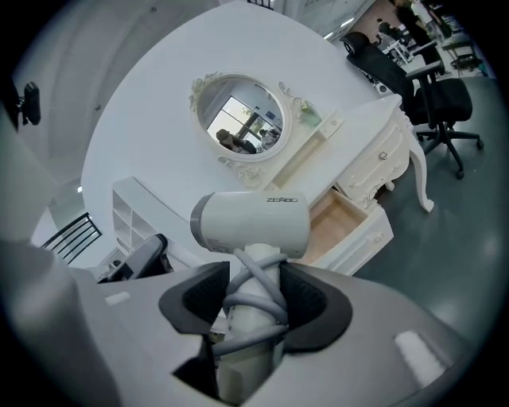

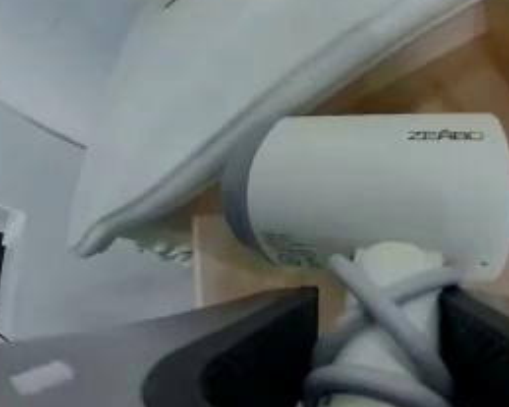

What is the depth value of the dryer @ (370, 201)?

~9.0 centimeters

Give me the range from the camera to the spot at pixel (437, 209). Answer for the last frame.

~7.9 centimeters

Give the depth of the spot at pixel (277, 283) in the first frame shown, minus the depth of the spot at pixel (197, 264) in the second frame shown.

-16.8 centimeters

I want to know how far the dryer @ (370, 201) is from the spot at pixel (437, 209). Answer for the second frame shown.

~2.2 centimeters

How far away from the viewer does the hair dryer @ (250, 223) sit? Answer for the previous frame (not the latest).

~9.9 centimeters

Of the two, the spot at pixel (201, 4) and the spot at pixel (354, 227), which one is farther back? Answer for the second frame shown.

The spot at pixel (201, 4)

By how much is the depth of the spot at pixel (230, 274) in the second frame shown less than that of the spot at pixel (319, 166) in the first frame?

19.5 centimeters

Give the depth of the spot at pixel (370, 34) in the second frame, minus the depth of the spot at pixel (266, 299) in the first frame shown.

4.5 centimeters

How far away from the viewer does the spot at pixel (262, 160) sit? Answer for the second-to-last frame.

~70.0 centimeters

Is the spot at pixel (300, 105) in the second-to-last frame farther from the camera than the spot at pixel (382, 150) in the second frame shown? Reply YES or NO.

YES

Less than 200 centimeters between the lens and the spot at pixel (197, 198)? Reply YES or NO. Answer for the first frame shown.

YES

